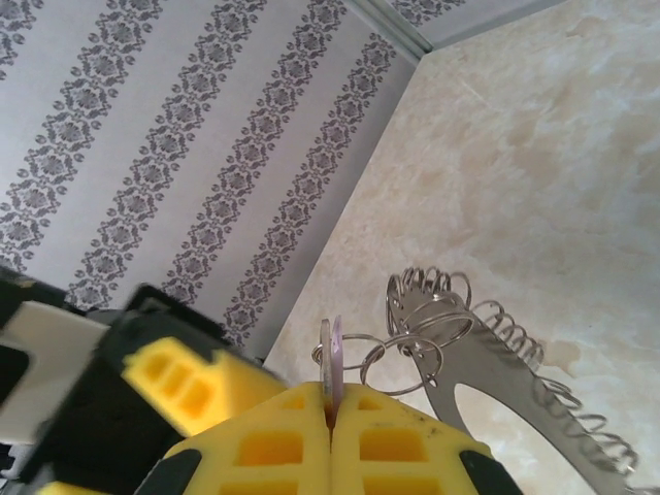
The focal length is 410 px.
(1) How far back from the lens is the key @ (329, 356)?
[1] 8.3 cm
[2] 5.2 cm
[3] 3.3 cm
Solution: [1] 8.3 cm
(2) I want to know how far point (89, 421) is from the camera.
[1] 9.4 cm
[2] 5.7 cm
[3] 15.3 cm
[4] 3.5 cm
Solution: [3] 15.3 cm
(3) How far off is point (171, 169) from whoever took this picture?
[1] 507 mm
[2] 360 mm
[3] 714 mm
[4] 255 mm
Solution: [3] 714 mm
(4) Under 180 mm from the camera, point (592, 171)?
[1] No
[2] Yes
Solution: [1] No
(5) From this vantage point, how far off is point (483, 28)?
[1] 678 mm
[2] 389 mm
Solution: [1] 678 mm
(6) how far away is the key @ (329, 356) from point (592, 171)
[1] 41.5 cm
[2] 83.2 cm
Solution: [1] 41.5 cm
